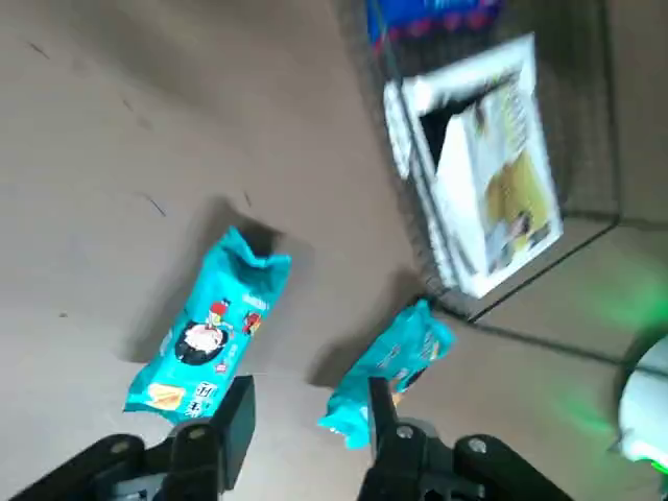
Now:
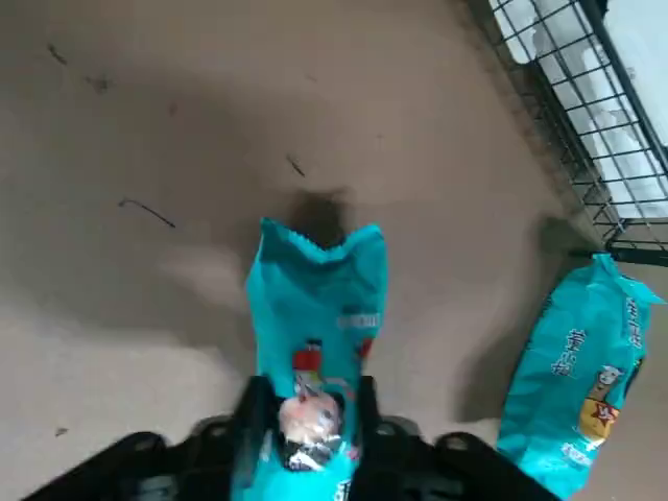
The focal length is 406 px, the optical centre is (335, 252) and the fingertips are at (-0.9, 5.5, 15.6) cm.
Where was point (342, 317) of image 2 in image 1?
[248, 297]
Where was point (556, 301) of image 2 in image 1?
[394, 323]
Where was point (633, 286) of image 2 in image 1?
[436, 327]
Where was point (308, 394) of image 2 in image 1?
[211, 327]
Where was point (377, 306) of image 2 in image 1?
[270, 299]
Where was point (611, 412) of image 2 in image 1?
[395, 394]
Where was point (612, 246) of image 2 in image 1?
[438, 299]
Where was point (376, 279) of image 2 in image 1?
[276, 285]
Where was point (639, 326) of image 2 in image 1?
[430, 349]
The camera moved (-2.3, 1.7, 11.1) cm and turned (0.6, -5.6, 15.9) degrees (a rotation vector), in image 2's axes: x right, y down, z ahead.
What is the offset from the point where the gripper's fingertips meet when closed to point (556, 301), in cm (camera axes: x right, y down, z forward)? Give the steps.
Match in image 1: (394, 323)
Lens distortion: small
Corrected for the turn = (394, 323) rotated by (-0.6, 5.6, -15.9) degrees = (453, 304)
Parallax in x = 453 - 556 = -103 px
Pixels from centre = 453 - 335 = 118 px
Depth = (focal length × move right - pixels from centre × move ahead) / parallax = (406 × (-2.3) - 118 × 11.1) / (-103) = (-933.8 - 1309.8) / (-103) = -2243.6 / (-103) = 21.8 cm
Right of the camera ≈ 12.1 cm
Down from the camera ≈ 2.6 cm
From the fingertips = (right, down, depth) - fingertips = (12.1, 2.6, 21.8) - (-0.9, 5.5, 15.6) = (13.0, -2.9, 6.2) cm
Between the fingers? no
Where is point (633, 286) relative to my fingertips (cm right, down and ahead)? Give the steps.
Match in image 1: (436, 327)
Lens distortion: small
Corrected for the turn = (436, 327) rotated by (-0.6, 5.6, -15.9) degrees = (497, 297)
Parallax in x = 497 - 633 = -136 px
Pixels from centre = 497 - 335 = 162 px
Depth = (focal length × move right - pixels from centre × move ahead) / parallax = (406 × (-2.3) - 162 × 11.1) / (-136) = (-933.8 - 1798.2) / (-136) = -2732 / (-136) = 20.1 cm
Right of the camera = (x - centre x) × depth / focal length = (633 - 335) × 20.1 / 406 = 14.8 cm
Down from the camera = (y - centre y) × depth / focal length = (286 - 252) × 20.1 / 406 = 1.7 cm
From the fingertips = (right, down, depth) - fingertips = (14.8, 1.7, 20.1) - (-0.9, 5.5, 15.6) = (15.7, -3.8, 4.5) cm
Between the fingers? no
